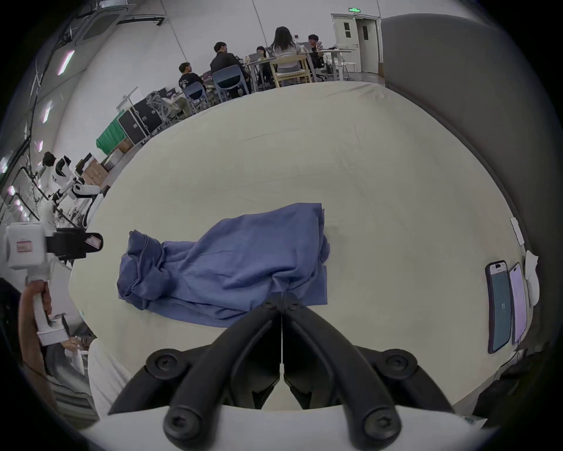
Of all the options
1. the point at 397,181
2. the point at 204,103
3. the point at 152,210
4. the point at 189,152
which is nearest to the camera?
the point at 397,181

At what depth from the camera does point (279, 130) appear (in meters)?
0.463

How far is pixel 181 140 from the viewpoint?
2.262 feet

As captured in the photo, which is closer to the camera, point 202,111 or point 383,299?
point 383,299

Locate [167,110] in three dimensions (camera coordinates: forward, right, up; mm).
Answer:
(2501, -2476, 2512)

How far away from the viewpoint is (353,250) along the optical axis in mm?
222

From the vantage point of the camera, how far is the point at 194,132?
2.298 feet

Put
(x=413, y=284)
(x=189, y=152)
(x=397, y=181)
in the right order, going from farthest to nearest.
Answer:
1. (x=189, y=152)
2. (x=397, y=181)
3. (x=413, y=284)

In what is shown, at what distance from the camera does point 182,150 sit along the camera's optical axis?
1.951 feet

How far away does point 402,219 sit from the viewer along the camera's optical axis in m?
0.226

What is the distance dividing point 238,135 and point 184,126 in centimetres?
71.7

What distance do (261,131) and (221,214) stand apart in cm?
33.4

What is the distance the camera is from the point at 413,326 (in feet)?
0.467

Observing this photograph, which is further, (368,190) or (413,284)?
(368,190)

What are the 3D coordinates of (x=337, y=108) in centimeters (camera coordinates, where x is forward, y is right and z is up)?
(49.5, 20.6, 43.0)

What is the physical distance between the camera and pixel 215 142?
1.729ft

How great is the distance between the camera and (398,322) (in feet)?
0.502

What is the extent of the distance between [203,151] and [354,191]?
51.1 centimetres

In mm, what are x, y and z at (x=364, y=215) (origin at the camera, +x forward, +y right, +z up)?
(247, 134, 17)

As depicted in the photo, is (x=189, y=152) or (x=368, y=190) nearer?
(x=368, y=190)

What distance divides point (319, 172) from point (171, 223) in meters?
0.355

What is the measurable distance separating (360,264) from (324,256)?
2.05 inches

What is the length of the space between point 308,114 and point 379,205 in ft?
1.456
